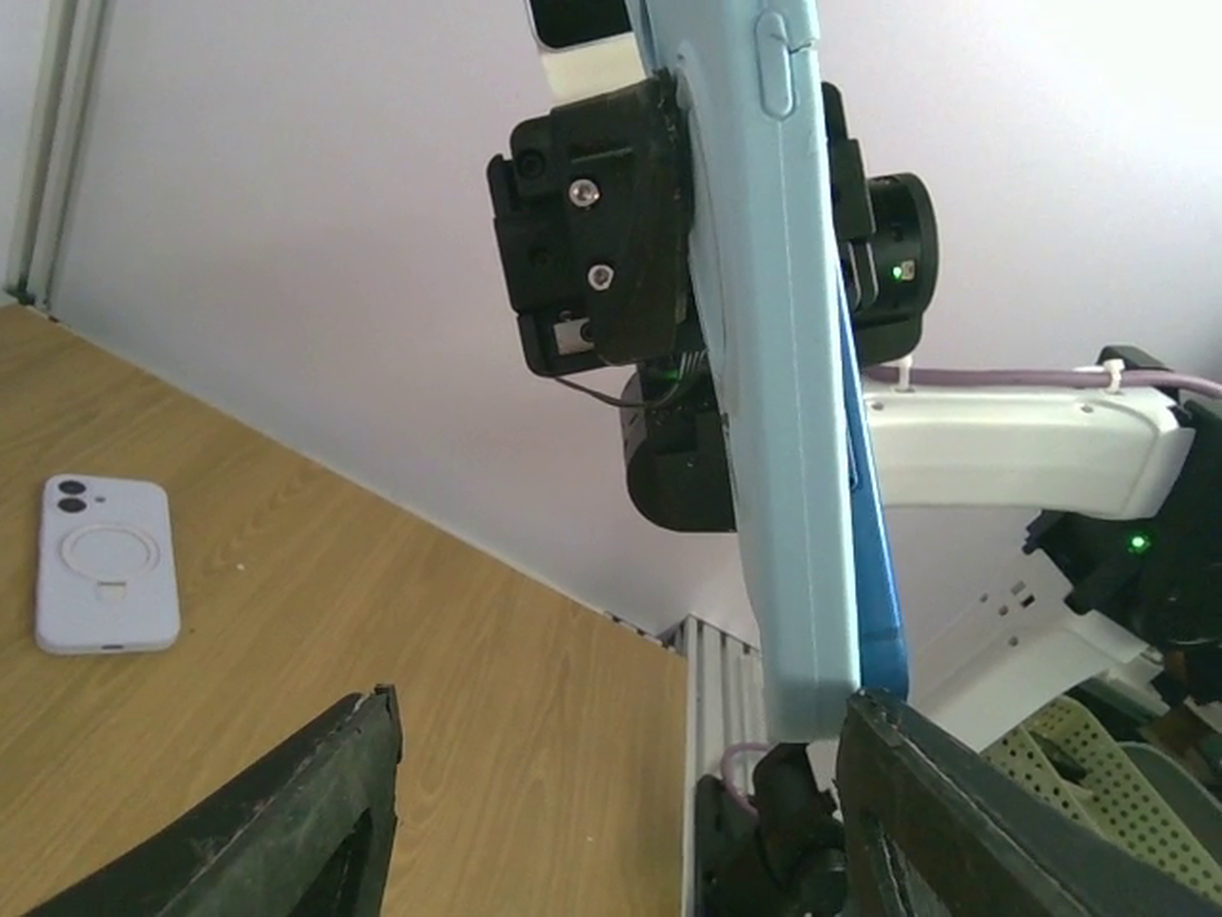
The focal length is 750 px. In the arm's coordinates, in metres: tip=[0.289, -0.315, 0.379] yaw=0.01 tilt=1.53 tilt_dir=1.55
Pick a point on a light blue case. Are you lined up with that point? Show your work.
Light blue case: pixel (739, 58)
Where the gripper would land if it went straight down: below the picture
Offset right in the picture ≈ -0.023 m
Offset up in the picture ≈ 0.032 m
Picture right, in the arm's axes = (cos(yaw), sin(yaw)) = (cos(0.01), sin(0.01)) = (1.000, 0.010)
Picture up, in the arm's axes = (-sin(yaw), cos(yaw)) = (-0.010, 1.000)
Move = offset right × picture right + offset up × picture up = -0.023 × (1.000, 0.010) + 0.032 × (-0.010, 1.000) = (-0.023, 0.032) m
New position = tip + move = (0.289, -0.315) + (-0.023, 0.032) = (0.266, -0.283) m
Length of the move = √((-0.023)² + 0.032²) = 0.039 m
Lined up (within 0.02 m)? 0.039 ≥ 0.02, so no
